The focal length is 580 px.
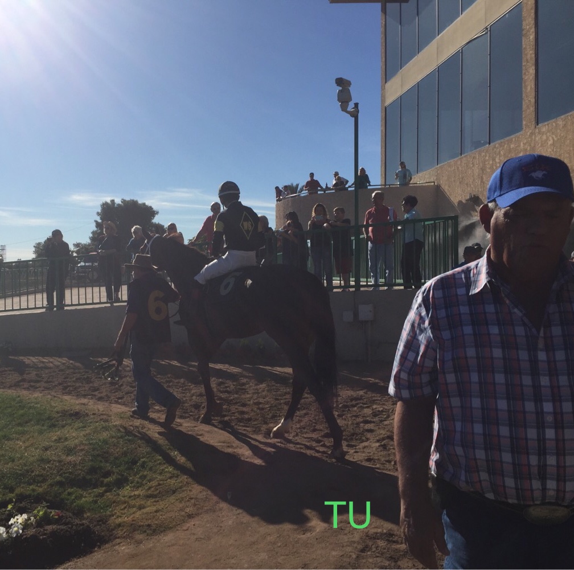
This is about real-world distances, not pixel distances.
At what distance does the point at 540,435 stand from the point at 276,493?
3152 millimetres

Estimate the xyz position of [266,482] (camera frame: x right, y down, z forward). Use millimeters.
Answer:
(-176, 1666, 4887)

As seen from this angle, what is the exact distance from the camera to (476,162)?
16172 millimetres

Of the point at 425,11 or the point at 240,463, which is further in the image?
the point at 425,11

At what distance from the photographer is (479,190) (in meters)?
16.0

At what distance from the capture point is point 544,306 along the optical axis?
1.99m

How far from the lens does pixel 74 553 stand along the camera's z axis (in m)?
4.05

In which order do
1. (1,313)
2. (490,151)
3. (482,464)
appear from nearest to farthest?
(482,464), (1,313), (490,151)

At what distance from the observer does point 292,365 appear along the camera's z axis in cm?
627

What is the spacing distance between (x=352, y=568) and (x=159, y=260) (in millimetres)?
5219

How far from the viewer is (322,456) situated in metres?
5.59

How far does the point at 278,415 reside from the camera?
23.6ft

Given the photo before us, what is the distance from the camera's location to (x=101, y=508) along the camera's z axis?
4.54 meters

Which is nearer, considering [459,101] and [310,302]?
[310,302]

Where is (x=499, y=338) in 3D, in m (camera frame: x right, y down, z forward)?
(0.71, 0.18, 1.92)

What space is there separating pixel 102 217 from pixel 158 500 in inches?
2654

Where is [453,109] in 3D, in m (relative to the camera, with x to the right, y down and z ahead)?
(5.07, -5.36, 17.59)

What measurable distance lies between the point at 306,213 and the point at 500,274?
56.7ft

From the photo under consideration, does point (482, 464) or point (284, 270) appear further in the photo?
point (284, 270)

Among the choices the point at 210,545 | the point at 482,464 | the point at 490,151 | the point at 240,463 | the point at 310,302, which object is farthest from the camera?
the point at 490,151

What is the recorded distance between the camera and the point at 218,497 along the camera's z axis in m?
4.63

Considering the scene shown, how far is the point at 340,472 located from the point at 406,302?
541 cm

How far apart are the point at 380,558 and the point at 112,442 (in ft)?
10.3
